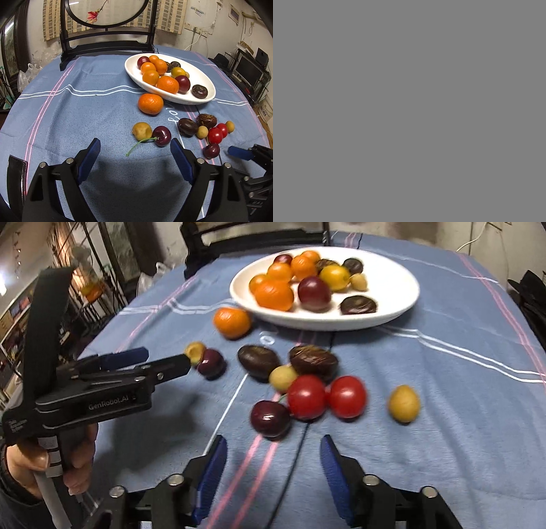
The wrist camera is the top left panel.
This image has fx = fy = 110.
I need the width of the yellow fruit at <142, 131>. 0.027 m
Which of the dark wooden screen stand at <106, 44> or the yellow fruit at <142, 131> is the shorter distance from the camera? the yellow fruit
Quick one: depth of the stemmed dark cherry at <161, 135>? 0.137 m
